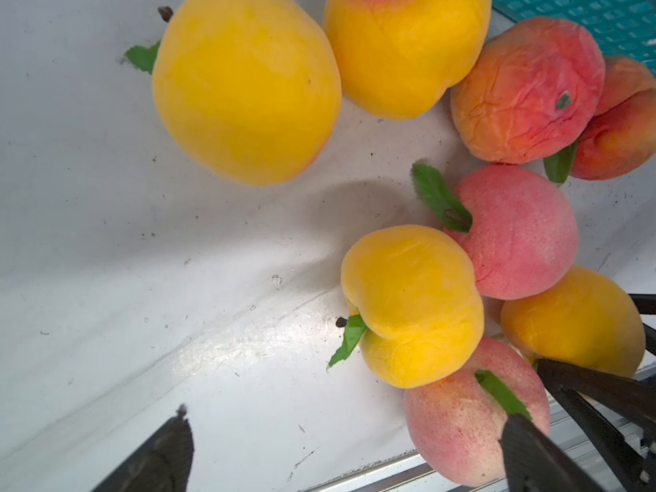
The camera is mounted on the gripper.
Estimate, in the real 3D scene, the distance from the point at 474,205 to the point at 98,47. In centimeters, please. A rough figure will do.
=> 20
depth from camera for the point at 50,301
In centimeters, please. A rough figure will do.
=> 17
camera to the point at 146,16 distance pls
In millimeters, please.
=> 163
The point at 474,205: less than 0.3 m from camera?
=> Yes
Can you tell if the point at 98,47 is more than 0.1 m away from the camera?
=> Yes
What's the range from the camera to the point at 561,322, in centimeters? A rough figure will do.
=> 19
